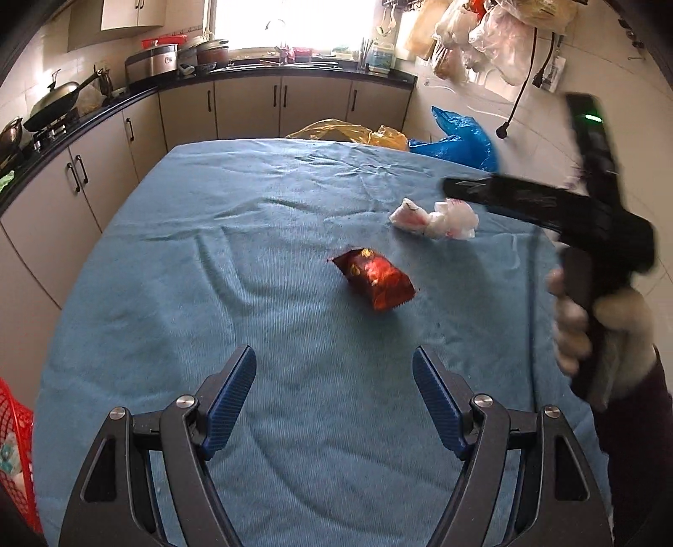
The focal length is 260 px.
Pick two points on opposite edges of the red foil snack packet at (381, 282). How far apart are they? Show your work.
Physical span ≈ 6.2 cm
Edges: (349, 250), (402, 304)
Apparent span = √((402 − 349)² + (304 − 250)²) = 76 px
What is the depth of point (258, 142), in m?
0.405
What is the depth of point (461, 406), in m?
0.070
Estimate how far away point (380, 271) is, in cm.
19.6
